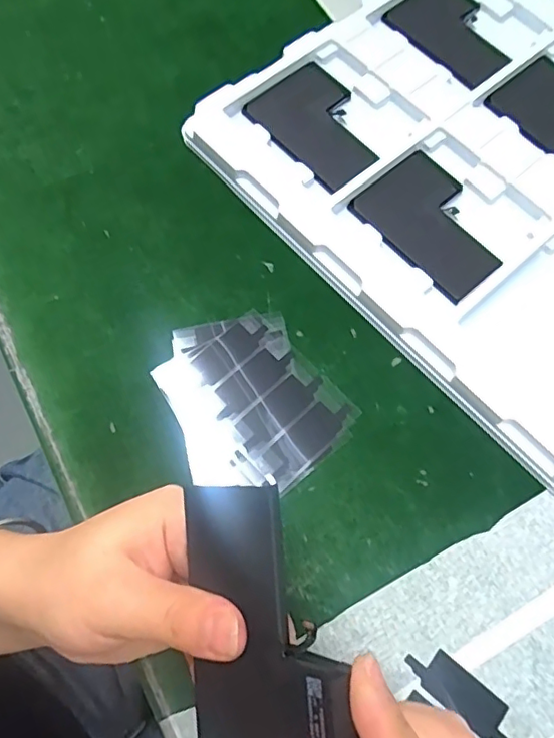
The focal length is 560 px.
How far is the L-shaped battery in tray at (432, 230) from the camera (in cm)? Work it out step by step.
Opposite edges: (382, 176), (490, 274)
Real span ≈ 8.8 cm
Apparent span = √((490 - 382)² + (274 - 176)²) = 146 px
Depth = focal length × real span / apparent span = 560 × 8.8 / 146 = 33.8 cm
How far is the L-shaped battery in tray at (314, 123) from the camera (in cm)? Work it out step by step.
Opposite edges: (276, 83), (368, 167)
Real span ≈ 8.1 cm
Apparent span = √((368 - 276)² + (167 - 83)²) = 125 px
Depth = focal length × real span / apparent span = 560 × 8.1 / 125 = 36.3 cm
